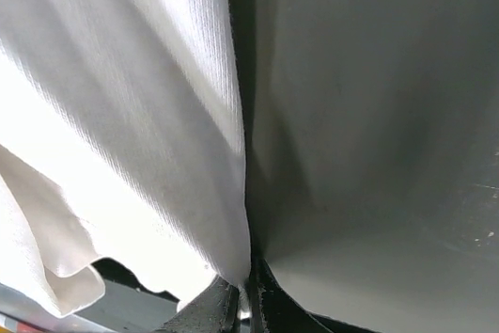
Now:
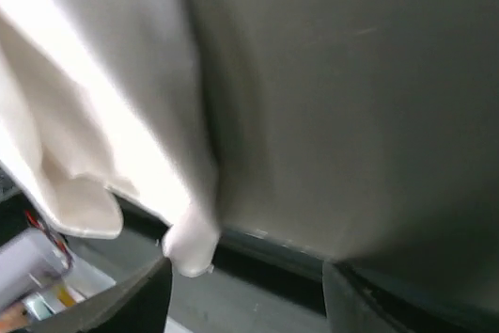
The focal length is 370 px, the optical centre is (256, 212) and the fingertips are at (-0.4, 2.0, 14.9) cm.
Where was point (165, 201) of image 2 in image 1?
[177, 286]
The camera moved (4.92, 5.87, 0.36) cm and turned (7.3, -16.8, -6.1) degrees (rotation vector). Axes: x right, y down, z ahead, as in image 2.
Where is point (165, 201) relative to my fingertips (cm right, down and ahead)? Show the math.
Match in image 1: (177, 286)
Lens distortion: small
Without the rotation = (177, 286) rotated by (-7.3, 16.8, 6.1) degrees = (276, 331)
Parallax in y = 331 - 201 = 130 px
Pixels from centre = 331 - 212 = 119 px
Depth = (focal length × move down - pixels from centre × move ahead) / parallax = (370 × 5.87 - 119 × 0.36) / 130 = (2171.9 - 42.84) / 130 = 2129.06 / 130 = 16.4 cm
Right of the camera = (x - centre x) × depth / focal length = (165 - 256) × 16.4 / 370 = -4.0 cm
Down from the camera = (y - centre y) × depth / focal length = (201 - 212) × 16.4 / 370 = -0.5 cm
Offset = (right, down, depth) - fingertips = (-4.0, -0.5, 16.4) - (-0.4, 2.0, 14.9) = (-3.6, -2.5, 1.5) cm
Between the fingers? no
